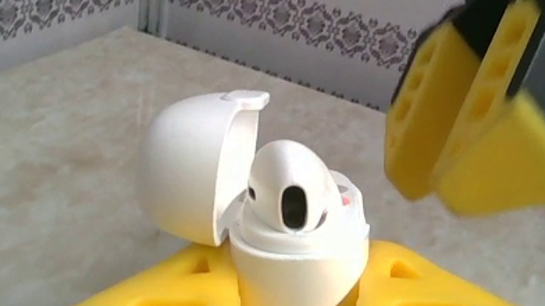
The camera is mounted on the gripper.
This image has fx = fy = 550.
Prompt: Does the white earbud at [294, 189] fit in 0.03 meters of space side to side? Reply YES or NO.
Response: YES

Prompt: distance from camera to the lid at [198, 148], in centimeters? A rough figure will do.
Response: Approximately 8 centimeters

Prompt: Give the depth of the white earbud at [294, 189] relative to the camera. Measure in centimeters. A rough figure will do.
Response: Approximately 8 centimeters

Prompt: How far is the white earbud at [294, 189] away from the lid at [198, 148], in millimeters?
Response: Approximately 15 millimeters

